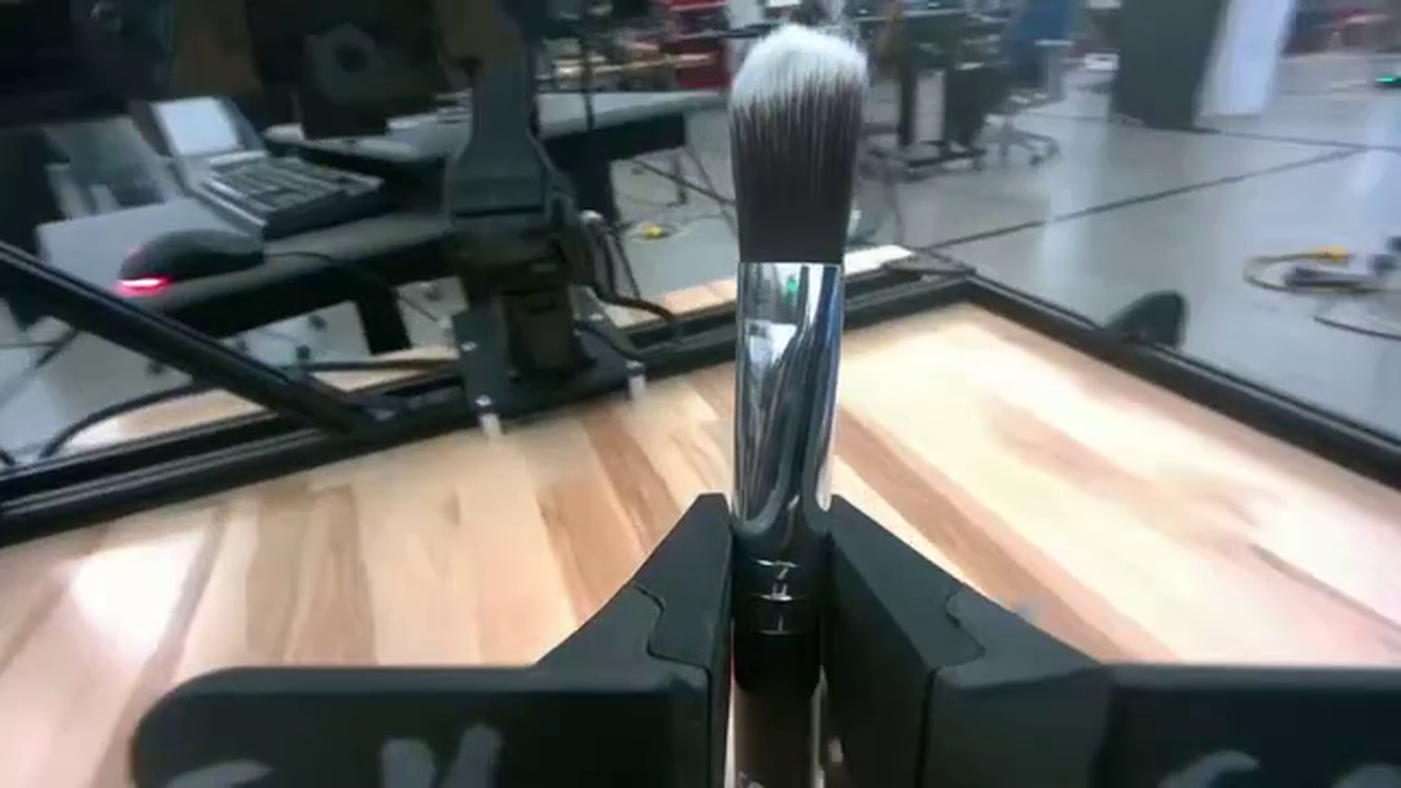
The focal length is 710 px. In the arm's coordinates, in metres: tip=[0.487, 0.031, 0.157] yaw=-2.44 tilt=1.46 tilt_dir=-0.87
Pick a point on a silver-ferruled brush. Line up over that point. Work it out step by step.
Silver-ferruled brush: pixel (789, 244)
Spot straight below the gripper: below the image
Gap right in the image ~ 0.002 m
Gap up in the image ~ -0.008 m, ignoring height (the point only appears above the landing spot because of the viewpoint)
Image right, in the arm's axes = (cos(yaw), sin(yaw)) = (cos(-2.44), sin(-2.44)) = (-0.764, -0.645)
Image up, in the arm's axes = (-sin(yaw), cos(yaw)) = (0.645, -0.764)
Move = gap right * image right + gap up * image up = 0.002 * (-0.764, -0.645) + (-0.008) * (0.645, -0.764) = (-0.007, 0.005) m
Target = tip + move = (0.487, 0.031) + (-0.007, 0.005) = (0.480, 0.036) m
Distance to move = sqrt((-0.007)**2 + 0.005**2) = 0.009 m
Lined up before moving (within 0.02 m)? 0.009 < 0.02, so yes
